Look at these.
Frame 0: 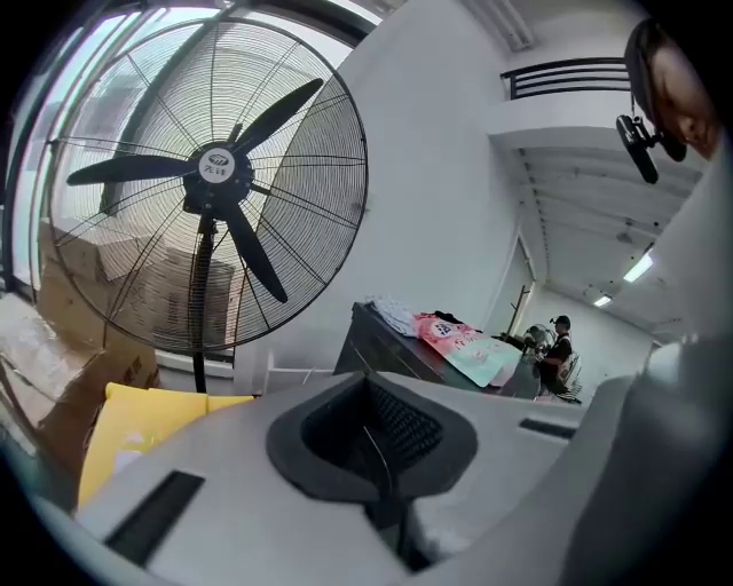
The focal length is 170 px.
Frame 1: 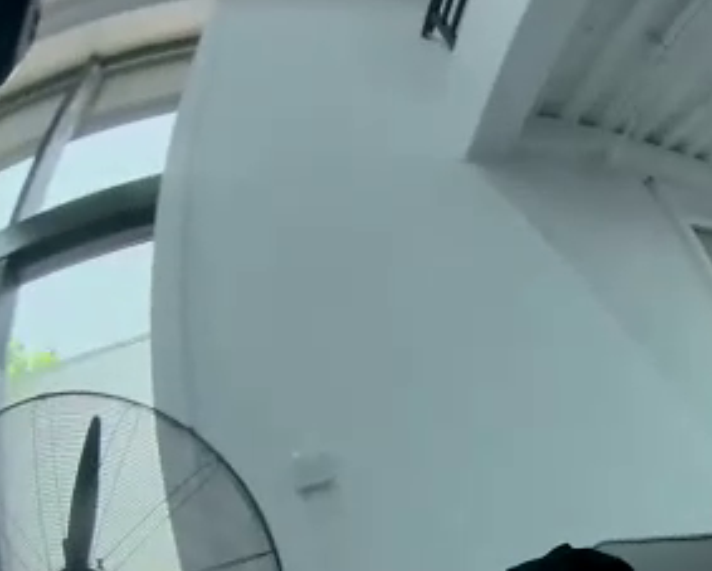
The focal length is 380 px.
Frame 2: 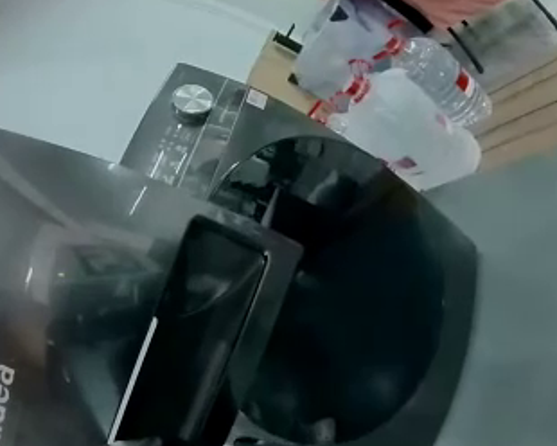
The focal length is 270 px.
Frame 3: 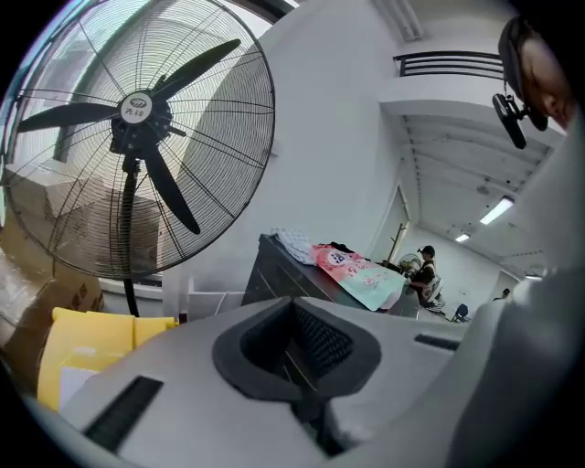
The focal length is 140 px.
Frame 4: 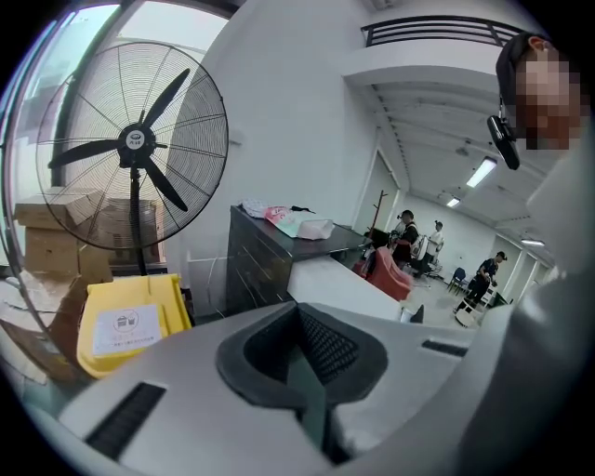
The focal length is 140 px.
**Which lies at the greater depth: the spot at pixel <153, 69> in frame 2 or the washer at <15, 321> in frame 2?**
spot at pixel <153, 69> in frame 2

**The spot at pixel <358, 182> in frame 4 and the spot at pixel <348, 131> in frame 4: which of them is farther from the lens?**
spot at pixel <358, 182> in frame 4

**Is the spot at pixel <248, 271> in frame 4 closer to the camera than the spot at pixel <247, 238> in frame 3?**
yes

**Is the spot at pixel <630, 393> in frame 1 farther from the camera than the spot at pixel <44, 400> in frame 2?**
yes

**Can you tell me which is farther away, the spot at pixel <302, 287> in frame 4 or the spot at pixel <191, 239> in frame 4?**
spot at pixel <191, 239> in frame 4

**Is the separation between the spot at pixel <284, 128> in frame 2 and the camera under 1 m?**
yes

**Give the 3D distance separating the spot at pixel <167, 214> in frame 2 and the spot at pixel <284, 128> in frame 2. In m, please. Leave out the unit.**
0.366

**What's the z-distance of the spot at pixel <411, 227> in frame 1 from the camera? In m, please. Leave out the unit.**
1.404

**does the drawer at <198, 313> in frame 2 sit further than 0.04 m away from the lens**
yes

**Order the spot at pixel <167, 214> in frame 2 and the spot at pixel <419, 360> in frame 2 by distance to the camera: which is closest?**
spot at pixel <167, 214> in frame 2

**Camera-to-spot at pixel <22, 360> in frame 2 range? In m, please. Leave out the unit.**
0.064

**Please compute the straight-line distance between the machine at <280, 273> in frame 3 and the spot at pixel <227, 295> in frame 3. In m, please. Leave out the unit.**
0.378

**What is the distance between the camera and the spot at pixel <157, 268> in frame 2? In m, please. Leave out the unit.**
0.096

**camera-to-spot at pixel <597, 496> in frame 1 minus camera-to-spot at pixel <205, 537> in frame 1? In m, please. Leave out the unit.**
0.193

